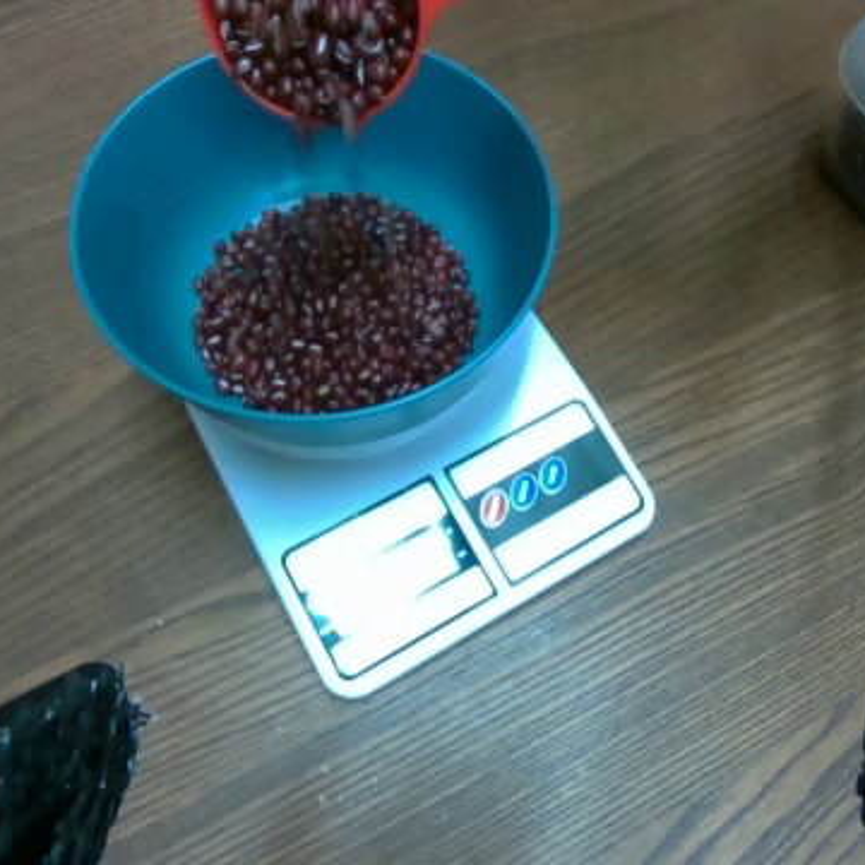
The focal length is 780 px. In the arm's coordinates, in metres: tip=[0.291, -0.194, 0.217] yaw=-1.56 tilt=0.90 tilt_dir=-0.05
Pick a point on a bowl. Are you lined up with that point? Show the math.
Bowl: pixel (474, 166)
Where the gripper would land, going straight down: (463, 772)
Gap right in the picture ≈ -0.006 m
Gap up in the picture ≈ 0.231 m
Picture right, in the arm's axes = (cos(yaw), sin(yaw)) = (cos(-1.56), sin(-1.56)) = (0.011, -1.000)
Picture up, in the arm's axes = (-sin(yaw), cos(yaw)) = (1.000, 0.011)
Move = gap right × picture right + gap up × picture up = -0.006 × (0.011, -1.000) + 0.231 × (1.000, 0.011) = (0.231, 0.009) m
New position = tip + move = (0.291, -0.194) + (0.231, 0.009) = (0.522, -0.185) m
Distance to move = √(0.231² + 0.009²) = 0.231 m
Lined up (within 0.02 m)? 0.231 ≥ 0.02, so no
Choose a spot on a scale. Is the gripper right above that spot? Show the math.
Scale: pixel (440, 541)
Where the gripper would land, going straight down: (463, 772)
Gap right in the picture ≈ -0.012 m
Gap up in the picture ≈ 0.085 m
Picture right, in the arm's axes = (cos(yaw), sin(yaw)) = (cos(-1.56), sin(-1.56)) = (0.011, -1.000)
Picture up, in the arm's axes = (-sin(yaw), cos(yaw)) = (1.000, 0.011)
Move = gap right × picture right + gap up × picture up = -0.012 × (0.011, -1.000) + 0.085 × (1.000, 0.011) = (0.085, 0.013) m
New position = tip + move = (0.291, -0.194) + (0.085, 0.013) = (0.376, -0.181) m
Distance to move = √(0.085² + 0.013²) = 0.086 m
Lined up (within 0.02 m)? 0.086 ≥ 0.02, so no
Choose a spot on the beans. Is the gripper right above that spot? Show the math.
Beans: pixel (335, 303)
Where the gripper would land, going straight down: (463, 772)
Gap right in the picture ≈ -0.059 m
Gap up in the picture ≈ 0.172 m
Picture right, in the arm's axes = (cos(yaw), sin(yaw)) = (cos(-1.56), sin(-1.56)) = (0.011, -1.000)
Picture up, in the arm's axes = (-sin(yaw), cos(yaw)) = (1.000, 0.011)
Move = gap right × picture right + gap up × picture up = -0.059 × (0.011, -1.000) + 0.172 × (1.000, 0.011) = (0.171, 0.061) m
New position = tip + move = (0.291, -0.194) + (0.171, 0.061) = (0.462, -0.133) m
Distance to move = √(0.171² + 0.061²) = 0.182 m
Lined up (within 0.02 m)? 0.182 ≥ 0.02, so no
